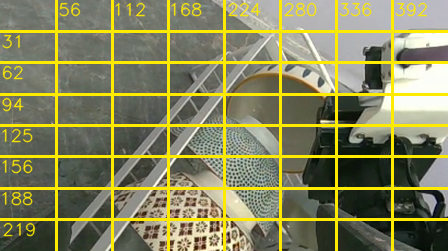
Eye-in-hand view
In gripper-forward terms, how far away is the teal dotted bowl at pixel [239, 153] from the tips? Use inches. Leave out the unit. 4
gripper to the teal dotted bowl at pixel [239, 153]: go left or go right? right
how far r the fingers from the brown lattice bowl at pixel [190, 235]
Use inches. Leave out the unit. 4
